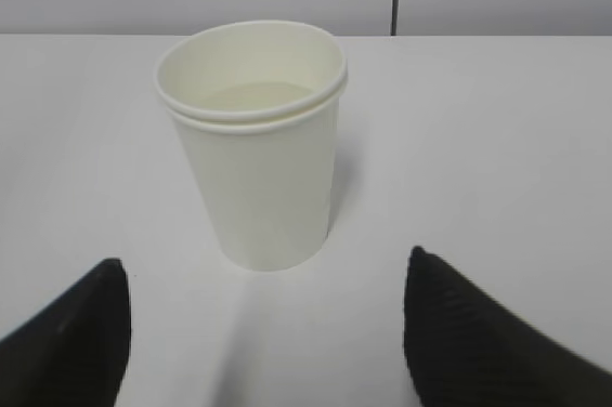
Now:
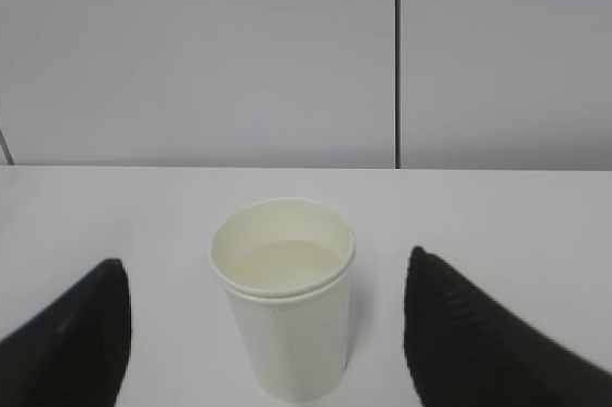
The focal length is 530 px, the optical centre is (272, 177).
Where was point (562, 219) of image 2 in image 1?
[584, 84]
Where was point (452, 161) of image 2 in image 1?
[455, 31]
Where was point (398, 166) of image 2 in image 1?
[393, 33]
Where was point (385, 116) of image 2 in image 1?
out of view
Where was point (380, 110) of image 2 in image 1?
out of view
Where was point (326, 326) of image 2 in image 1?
[305, 171]
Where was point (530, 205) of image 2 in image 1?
[546, 70]
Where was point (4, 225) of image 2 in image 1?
out of view
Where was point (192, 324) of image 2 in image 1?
[145, 193]
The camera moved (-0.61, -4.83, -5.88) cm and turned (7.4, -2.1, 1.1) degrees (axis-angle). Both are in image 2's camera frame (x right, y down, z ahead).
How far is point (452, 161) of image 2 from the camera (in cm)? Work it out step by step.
Same point in image 1: (455, 31)
Lens distortion: small
Without the rotation = (455, 31) rotated by (-7.4, 2.1, -1.1) degrees = (470, 98)
Shift in y = 98 - 161 = -63 px
Pixels from centre = 98 - 177 = -79 px
Depth = (focal length * move down - pixels from centre * move ahead) / shift = (530 * (-4.83) - (-79) * (-5.88)) / (-63) = (-2559.9 - 464.52) / (-63) = -3024.42 / (-63) = 48.0 cm
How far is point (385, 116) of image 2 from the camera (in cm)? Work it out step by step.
Same point in image 1: out of view, so can't triangulate
Estimated depth ≈ 46.7 cm
